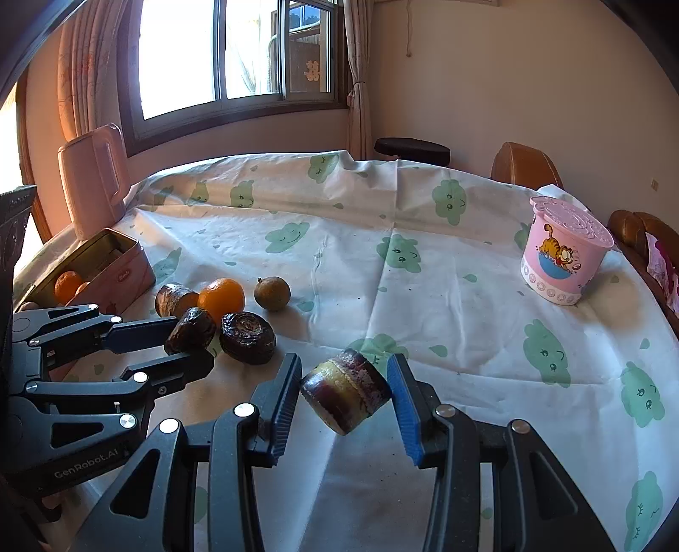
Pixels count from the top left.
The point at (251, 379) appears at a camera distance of 15 cm.
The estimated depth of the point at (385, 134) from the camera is 212 cm.
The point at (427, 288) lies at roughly 21 cm from the camera.
